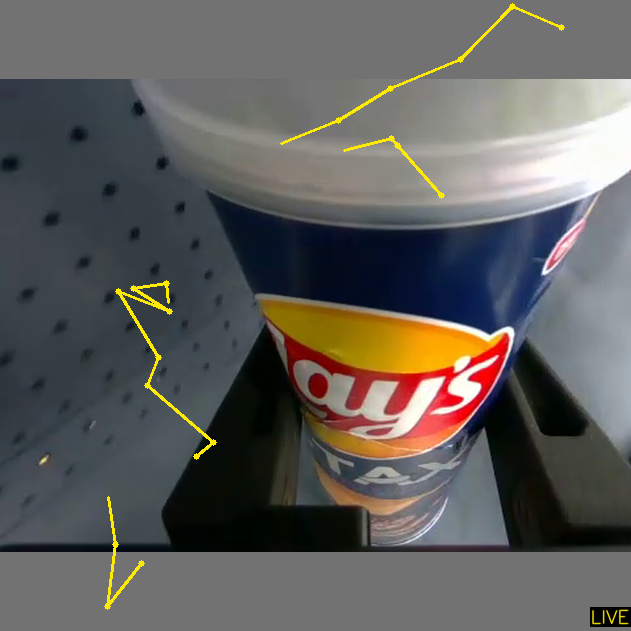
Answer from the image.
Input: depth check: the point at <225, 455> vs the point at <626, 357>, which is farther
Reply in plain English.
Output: The more distant is the point at <626, 357>.
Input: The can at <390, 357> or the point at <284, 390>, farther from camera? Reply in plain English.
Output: The point at <284, 390> is deeper.
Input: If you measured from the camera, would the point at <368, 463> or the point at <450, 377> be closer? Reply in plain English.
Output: Going with the point at <450, 377>.
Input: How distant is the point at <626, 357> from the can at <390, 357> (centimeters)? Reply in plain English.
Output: The distance is about 31.9 centimetres.
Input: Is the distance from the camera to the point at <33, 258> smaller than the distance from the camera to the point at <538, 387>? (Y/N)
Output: N
